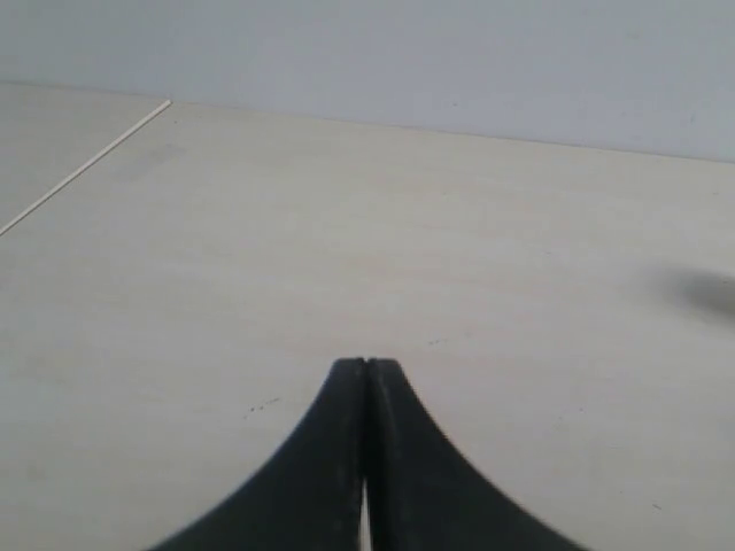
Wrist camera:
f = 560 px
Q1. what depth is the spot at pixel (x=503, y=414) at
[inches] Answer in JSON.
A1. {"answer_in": 12.9}

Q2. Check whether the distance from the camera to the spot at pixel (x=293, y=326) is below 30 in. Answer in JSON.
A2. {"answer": true}

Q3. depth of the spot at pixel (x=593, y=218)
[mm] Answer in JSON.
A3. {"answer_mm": 511}

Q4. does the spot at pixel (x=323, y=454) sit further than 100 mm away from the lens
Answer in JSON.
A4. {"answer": false}

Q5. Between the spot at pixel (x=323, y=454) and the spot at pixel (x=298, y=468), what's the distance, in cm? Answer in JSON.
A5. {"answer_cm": 0.5}

